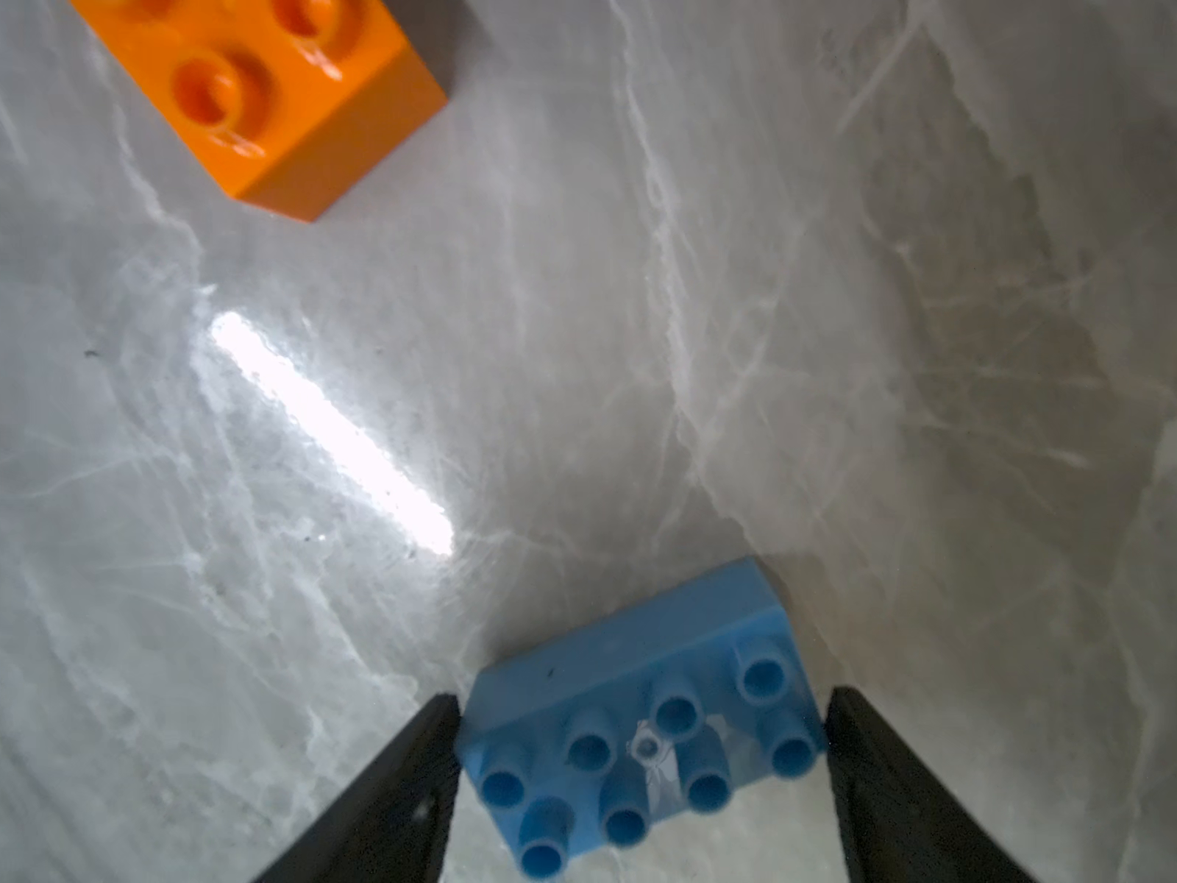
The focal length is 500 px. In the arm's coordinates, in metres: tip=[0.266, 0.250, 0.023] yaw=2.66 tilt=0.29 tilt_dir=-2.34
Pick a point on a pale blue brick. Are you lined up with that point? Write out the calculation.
Pale blue brick: at (641, 733)
Going straight down, the gripper lands at: (636, 722)
Error right in the picture ~ 0.000 m
Error up in the picture ~ 0.004 m
Picture right, in the arm's axes = (cos(yaw), sin(yaw)) = (cos(2.66), sin(2.66)) = (-0.886, 0.463)
Picture up, in the arm's axes = (-sin(yaw), cos(yaw)) = (-0.463, -0.886)
Move = error right * picture right + error up * picture up = 0.000 * (-0.886, 0.463) + 0.004 * (-0.463, -0.886) = (-0.002, -0.004) m
Goal = tip + move = (0.266, 0.250) + (-0.002, -0.004) = (0.264, 0.246) m
Length of the move = sqrt((-0.002)**2 + (-0.004)**2) = 0.004 m
Lined up (within 0.02 m)? 0.004 < 0.02, so yes
